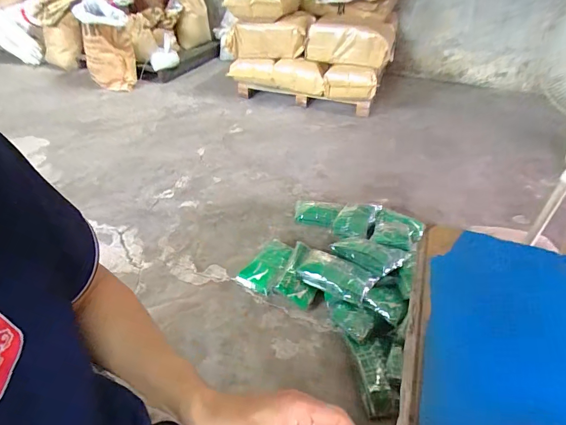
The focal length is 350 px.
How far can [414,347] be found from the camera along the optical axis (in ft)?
1.428

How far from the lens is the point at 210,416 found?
0.310m

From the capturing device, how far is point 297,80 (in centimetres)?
243.6

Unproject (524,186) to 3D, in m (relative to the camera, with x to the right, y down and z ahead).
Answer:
(1.240, -0.133, 1.772)

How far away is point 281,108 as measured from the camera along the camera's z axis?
2466 mm

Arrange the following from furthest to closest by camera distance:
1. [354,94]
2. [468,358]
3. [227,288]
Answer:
[354,94], [227,288], [468,358]

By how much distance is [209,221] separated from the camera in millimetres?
1714

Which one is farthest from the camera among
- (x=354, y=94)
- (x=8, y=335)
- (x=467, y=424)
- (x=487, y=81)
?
(x=487, y=81)

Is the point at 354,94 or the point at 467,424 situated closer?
the point at 467,424

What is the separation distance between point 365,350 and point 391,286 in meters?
0.251

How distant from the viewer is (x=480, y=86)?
2452 mm

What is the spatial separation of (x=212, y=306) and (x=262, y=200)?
0.677 meters

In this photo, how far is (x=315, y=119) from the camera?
2.383 meters

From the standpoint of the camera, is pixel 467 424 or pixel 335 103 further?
pixel 335 103

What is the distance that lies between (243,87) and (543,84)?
2081 mm

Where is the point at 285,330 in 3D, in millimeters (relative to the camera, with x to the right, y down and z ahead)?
(10, 435, 1274)

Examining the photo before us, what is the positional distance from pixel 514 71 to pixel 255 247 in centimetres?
218.5

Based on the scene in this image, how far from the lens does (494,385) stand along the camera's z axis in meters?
0.410

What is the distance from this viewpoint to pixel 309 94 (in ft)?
7.814

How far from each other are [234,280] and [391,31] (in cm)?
195.0

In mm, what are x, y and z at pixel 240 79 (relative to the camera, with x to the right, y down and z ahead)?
(-344, -1071, 2780)

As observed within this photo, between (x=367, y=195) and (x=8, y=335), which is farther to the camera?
(x=367, y=195)

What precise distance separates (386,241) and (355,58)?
3.984 ft
